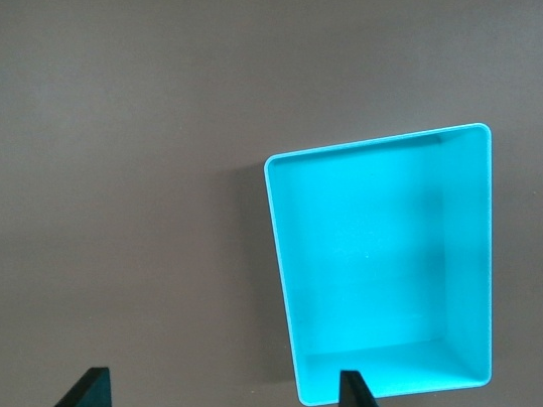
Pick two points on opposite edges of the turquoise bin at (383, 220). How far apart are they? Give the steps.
Physical span ≈ 26.2 cm
Edge pixels: (282, 282), (491, 252)
Apparent span = √((491 - 282)² + (282 - 252)²) = 211 px
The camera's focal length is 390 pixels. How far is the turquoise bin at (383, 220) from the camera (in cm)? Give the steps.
Distance from the camera = focal length · physical span / apparent span = 390 · 26.2 / 211 = 48.4 cm
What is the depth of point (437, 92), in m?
0.492
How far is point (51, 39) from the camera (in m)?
0.492
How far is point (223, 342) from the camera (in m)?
0.587
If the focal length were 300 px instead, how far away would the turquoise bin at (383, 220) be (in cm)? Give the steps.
Distance from the camera = focal length · physical span / apparent span = 300 · 26.2 / 211 = 37.3 cm
